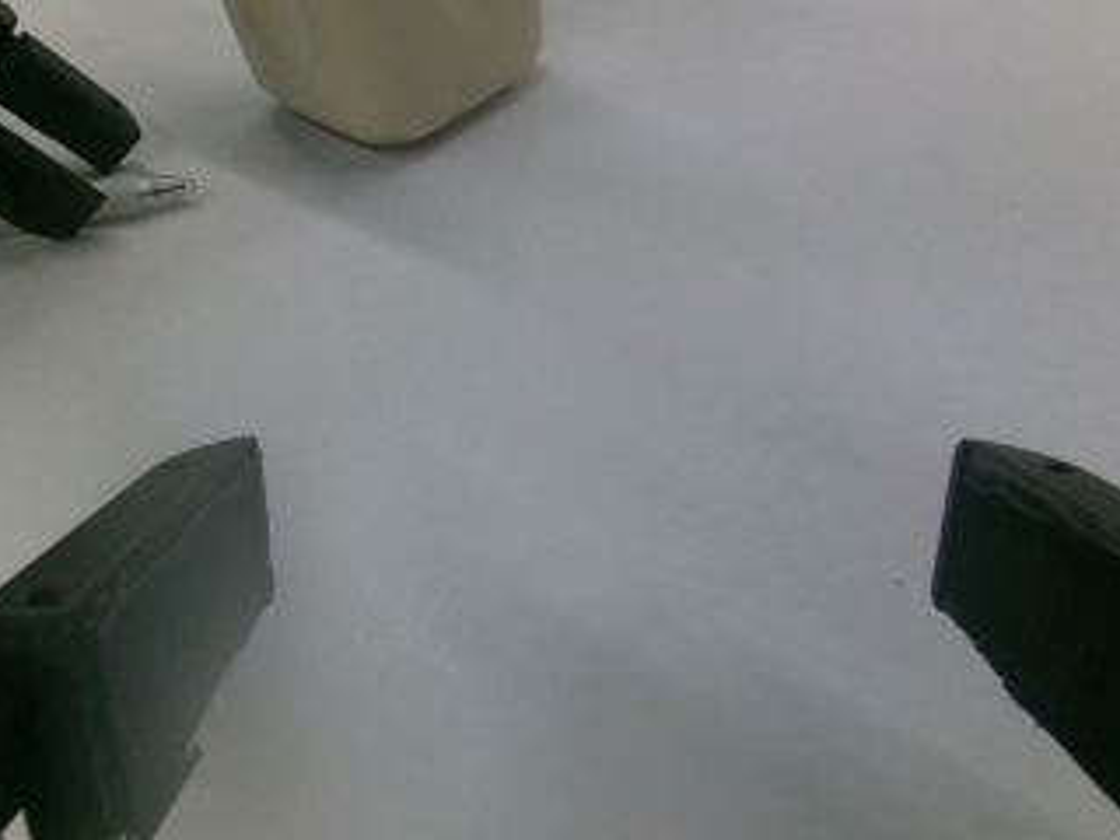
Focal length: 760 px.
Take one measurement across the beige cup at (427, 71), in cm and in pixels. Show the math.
True size: about 8.8 cm
Edge pixels: (253, 71), (526, 71)
Apparent size = 526 - 253 = 273 px
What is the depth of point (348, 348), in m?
0.186
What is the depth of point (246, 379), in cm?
18.2
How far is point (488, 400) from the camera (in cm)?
17.1
